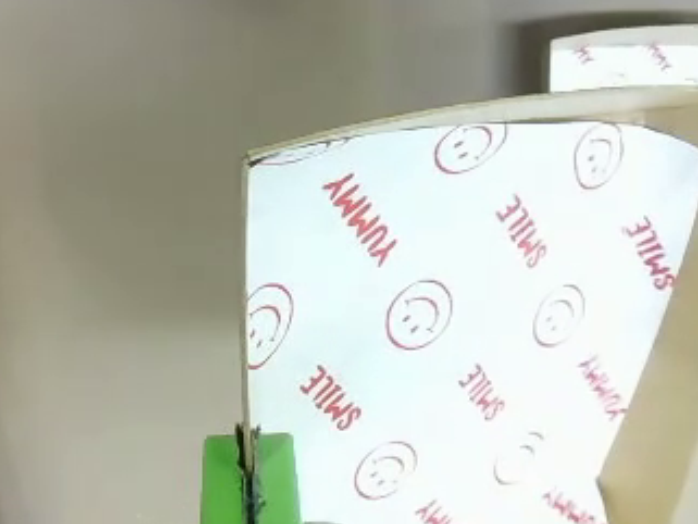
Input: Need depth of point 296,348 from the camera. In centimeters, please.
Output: The depth is 15.7 cm.
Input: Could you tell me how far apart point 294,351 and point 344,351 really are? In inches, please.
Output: Roughly 0.4 in in a straight line.
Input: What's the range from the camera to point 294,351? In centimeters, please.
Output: Its depth is about 15.7 cm.
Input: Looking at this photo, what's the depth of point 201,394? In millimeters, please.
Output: About 371 mm from the camera.
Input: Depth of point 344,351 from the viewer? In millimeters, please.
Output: 161 mm from the camera.
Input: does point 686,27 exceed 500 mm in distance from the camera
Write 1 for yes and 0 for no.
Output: 0
